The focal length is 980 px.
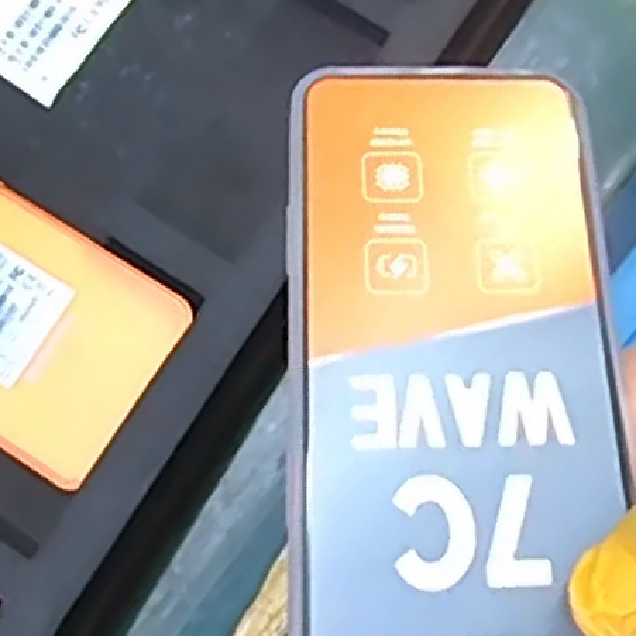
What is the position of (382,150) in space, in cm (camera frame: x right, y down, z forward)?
(1.7, -4.3, 24.9)

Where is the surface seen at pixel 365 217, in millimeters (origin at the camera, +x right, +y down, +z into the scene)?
(12, -25, 244)

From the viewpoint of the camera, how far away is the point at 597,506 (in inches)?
8.66

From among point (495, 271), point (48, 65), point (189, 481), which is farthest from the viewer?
point (48, 65)

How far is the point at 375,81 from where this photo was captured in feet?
0.841

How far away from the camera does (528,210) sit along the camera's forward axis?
243 mm

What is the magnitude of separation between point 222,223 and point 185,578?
147 mm

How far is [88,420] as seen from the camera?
35.5 centimetres

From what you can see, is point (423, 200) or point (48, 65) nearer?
point (423, 200)

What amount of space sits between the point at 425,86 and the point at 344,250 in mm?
52

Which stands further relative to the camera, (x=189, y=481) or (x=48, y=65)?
(x=48, y=65)

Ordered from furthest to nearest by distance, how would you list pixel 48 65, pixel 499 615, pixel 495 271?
1. pixel 48 65
2. pixel 495 271
3. pixel 499 615

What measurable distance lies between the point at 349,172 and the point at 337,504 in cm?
8.2

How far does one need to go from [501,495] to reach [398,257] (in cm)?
6.1

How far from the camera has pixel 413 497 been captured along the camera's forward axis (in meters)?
0.221

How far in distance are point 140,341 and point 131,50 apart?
0.115m

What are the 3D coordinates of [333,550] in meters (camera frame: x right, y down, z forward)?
(0.004, 0.049, 0.218)

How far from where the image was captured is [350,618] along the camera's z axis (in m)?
0.213

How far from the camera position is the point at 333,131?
251mm

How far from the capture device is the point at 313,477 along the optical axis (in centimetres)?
22.3

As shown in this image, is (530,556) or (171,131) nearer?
(530,556)

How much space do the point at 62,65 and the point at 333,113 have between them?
0.172m

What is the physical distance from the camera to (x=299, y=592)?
21.6 centimetres
